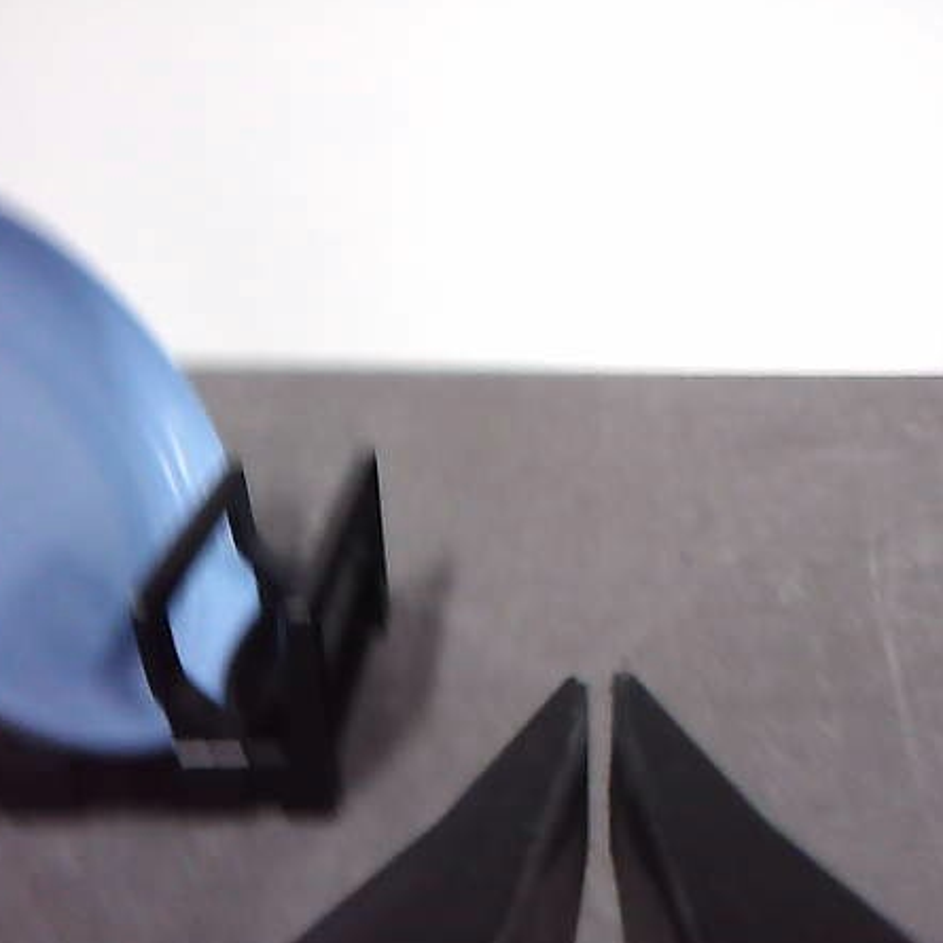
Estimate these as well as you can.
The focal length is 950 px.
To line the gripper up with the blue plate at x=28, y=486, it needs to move 20.0 cm left.
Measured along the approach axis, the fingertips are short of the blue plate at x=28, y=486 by 21.1 cm.
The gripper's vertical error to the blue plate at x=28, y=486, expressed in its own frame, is 5.2 cm down.
